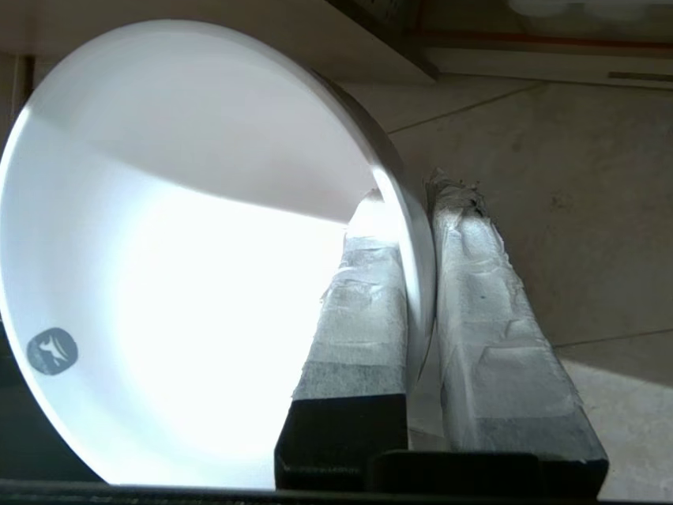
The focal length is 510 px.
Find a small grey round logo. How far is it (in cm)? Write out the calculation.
Pixel: (51, 351)
Edges: (42, 332), (62, 371)
Size in pixels = sqrt((62 - 42)^2 + (371 - 332)^2) = 44 px
Real size ≈ 1.2 cm
Distance = focal length * real size / size in pixels = 510 * 1.2 / 44 = 13.9 cm
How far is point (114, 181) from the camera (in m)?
0.145
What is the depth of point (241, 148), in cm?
14.6
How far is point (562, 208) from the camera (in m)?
0.656
